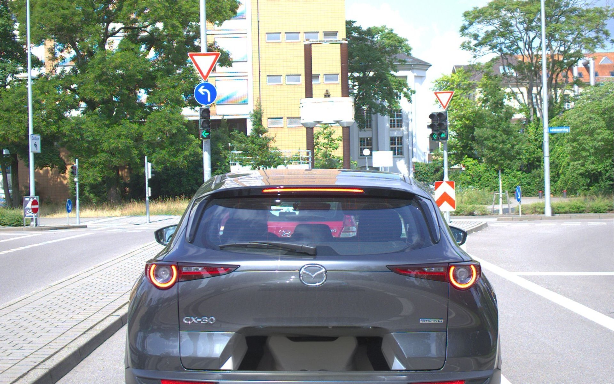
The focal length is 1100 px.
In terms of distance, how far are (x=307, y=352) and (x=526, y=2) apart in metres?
77.0

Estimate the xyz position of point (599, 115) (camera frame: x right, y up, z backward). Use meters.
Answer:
(15.92, 3.91, -59.32)

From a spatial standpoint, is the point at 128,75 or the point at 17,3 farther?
the point at 17,3

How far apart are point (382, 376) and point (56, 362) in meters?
4.14

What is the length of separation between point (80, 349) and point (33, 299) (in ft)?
12.4

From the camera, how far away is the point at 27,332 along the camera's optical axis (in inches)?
381

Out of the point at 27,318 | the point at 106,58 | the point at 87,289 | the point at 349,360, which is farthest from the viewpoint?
the point at 106,58

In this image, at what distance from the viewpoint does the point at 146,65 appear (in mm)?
66481

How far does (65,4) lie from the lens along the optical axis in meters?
64.1

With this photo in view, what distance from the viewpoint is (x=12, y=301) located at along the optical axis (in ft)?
43.8

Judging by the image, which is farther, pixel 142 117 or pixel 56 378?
pixel 142 117

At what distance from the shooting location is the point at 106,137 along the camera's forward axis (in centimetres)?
6548

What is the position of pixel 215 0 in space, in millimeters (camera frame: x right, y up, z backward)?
(-5641, 11769, -69201)

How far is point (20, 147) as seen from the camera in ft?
215

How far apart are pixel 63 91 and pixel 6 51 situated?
475 cm

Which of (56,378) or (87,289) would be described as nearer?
(56,378)

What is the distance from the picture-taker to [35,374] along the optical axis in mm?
7633

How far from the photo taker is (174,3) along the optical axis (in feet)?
217

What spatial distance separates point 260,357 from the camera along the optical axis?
14.8ft

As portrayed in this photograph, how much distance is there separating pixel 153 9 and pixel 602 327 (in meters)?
57.4

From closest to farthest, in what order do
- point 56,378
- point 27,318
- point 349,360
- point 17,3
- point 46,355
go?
point 349,360 → point 56,378 → point 46,355 → point 27,318 → point 17,3

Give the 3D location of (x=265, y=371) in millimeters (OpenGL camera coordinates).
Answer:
(-174, -811, -4889)

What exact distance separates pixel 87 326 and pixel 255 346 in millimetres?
5669
